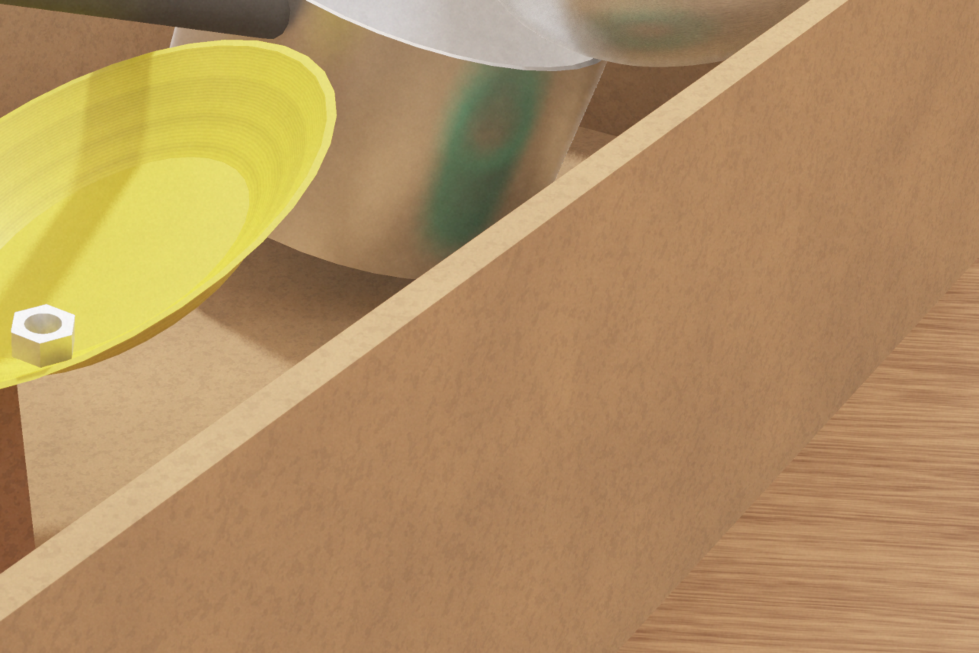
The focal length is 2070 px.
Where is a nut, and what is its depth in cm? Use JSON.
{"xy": [43, 336], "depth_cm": 55.9}
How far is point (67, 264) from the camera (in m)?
0.638
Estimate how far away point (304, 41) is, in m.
0.759
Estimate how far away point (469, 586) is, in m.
0.536
